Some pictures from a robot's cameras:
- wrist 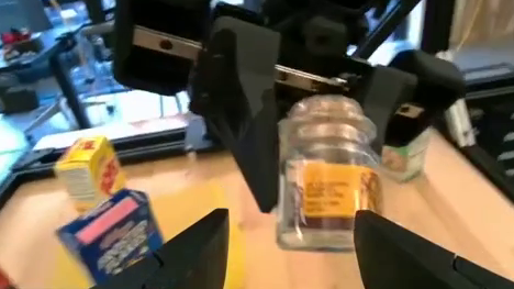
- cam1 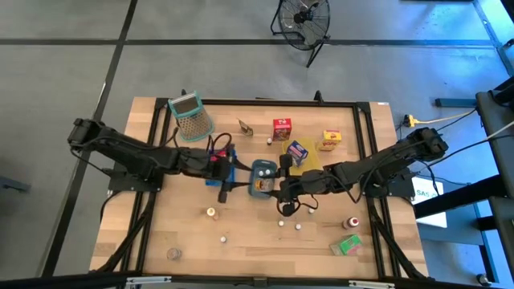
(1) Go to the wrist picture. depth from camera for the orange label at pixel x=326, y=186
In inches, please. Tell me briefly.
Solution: 4.8 in or so.
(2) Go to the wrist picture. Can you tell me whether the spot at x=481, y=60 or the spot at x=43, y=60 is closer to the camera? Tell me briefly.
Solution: Going with the spot at x=43, y=60.
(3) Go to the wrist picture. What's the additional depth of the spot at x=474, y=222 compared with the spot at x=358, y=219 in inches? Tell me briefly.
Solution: 12.0 in.
